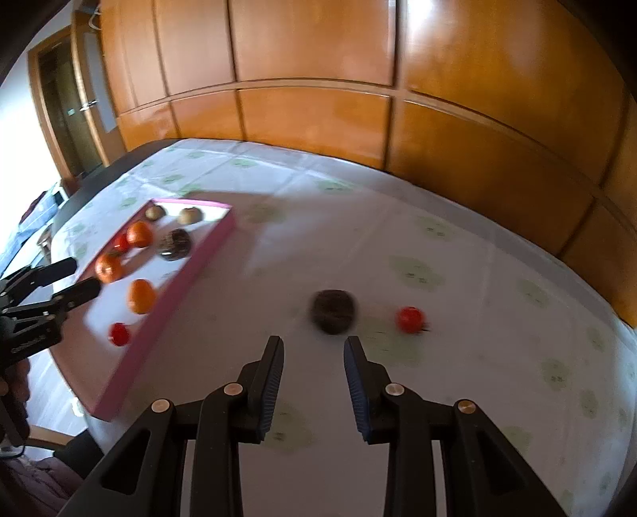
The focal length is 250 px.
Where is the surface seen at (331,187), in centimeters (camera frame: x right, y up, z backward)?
(2.9, 14.2, -36.7)

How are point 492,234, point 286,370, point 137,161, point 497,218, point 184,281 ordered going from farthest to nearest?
1. point 137,161
2. point 497,218
3. point 492,234
4. point 184,281
5. point 286,370

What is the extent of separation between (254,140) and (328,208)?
36.4 cm

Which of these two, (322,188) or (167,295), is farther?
(322,188)

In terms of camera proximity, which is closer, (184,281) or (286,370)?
(286,370)

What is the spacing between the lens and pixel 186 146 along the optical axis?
22.59 inches

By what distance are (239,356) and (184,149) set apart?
63.5cm

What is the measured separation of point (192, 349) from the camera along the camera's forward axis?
0.21 m

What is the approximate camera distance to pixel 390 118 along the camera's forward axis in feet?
1.11

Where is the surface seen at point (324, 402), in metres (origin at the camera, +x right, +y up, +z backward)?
(0.009, -0.104, -0.184)

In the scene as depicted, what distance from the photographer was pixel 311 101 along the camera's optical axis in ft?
1.26

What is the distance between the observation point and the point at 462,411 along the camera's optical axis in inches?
2.39

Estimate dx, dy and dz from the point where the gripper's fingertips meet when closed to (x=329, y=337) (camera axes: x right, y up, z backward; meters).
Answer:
(0.014, -0.019, -0.092)

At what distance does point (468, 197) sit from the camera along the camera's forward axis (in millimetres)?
344

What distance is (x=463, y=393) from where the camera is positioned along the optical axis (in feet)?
0.59

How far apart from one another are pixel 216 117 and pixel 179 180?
27.4cm

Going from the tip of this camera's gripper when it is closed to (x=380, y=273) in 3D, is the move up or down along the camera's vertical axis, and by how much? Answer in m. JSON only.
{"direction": "up", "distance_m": 0.041}

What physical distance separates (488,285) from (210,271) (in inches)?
13.44

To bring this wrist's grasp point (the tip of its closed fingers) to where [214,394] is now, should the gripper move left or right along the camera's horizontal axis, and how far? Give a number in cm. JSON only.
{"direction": "left", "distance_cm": 3.5}

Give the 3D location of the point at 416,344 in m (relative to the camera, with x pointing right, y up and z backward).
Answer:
(0.099, -0.064, -0.214)

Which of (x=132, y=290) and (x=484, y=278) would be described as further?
(x=484, y=278)

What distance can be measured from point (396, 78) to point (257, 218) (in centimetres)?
32.0

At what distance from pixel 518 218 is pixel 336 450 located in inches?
17.13

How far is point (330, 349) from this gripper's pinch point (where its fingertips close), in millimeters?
90

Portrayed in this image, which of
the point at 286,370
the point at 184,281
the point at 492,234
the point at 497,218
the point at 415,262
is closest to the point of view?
the point at 286,370

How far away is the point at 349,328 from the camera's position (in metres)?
0.23

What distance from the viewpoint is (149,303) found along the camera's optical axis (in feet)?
0.72
